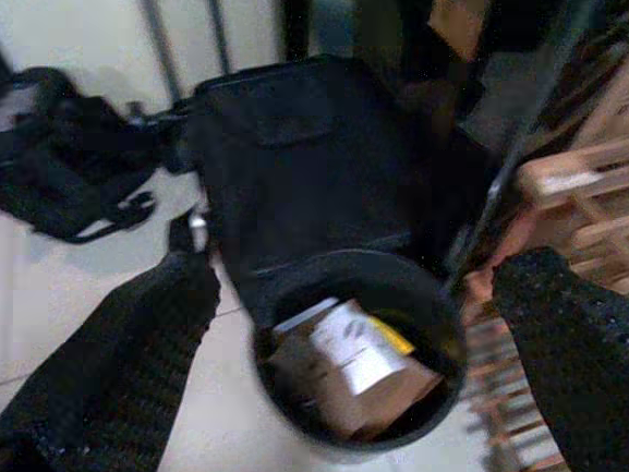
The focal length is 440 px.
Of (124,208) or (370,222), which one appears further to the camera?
(124,208)

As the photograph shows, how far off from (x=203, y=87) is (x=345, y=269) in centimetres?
45.2

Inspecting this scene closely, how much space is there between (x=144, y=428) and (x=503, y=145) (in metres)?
0.373

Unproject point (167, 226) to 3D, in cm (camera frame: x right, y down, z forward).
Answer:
(-28.8, -1.9, 87.4)

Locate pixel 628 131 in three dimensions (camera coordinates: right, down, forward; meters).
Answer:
(0.301, -0.100, 0.412)

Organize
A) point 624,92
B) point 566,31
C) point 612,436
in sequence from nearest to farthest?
1. point 612,436
2. point 566,31
3. point 624,92

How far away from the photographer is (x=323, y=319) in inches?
22.64

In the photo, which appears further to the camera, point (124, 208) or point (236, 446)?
point (124, 208)

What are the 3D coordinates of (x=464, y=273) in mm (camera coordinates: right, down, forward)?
(181, 44, 525)

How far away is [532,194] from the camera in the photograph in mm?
362

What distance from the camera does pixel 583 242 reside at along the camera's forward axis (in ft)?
1.066

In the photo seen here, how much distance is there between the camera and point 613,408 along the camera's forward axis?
6.5 cm

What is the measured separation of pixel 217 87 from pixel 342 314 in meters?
0.478

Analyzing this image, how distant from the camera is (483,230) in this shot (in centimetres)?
45.3

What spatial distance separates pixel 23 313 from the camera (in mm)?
785

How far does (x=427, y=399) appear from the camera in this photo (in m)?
0.505

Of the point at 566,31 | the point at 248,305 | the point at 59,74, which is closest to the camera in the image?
the point at 566,31

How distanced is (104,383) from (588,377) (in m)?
0.075

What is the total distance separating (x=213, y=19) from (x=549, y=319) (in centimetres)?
93.1

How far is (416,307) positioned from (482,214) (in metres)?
0.179

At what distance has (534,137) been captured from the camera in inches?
13.98

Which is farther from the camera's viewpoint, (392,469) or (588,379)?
(392,469)

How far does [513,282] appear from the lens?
9.2cm
